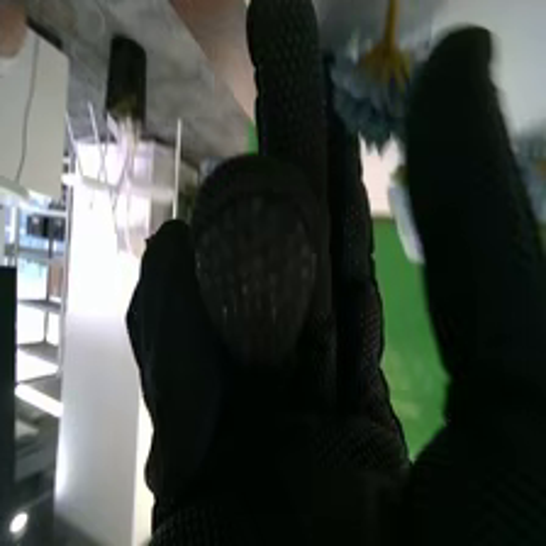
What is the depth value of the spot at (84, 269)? The spot at (84, 269) sits about 2.67 meters away.
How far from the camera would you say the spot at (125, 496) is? 2.49 meters from the camera.
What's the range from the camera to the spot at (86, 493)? Around 2.57 meters.
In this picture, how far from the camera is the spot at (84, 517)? Depth: 2.57 meters.
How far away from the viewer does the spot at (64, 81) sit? Roughly 1.72 meters.
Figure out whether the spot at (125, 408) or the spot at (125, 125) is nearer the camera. It looks like the spot at (125, 125) is nearer.
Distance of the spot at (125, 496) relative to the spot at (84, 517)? About 0.48 meters, straight-line.
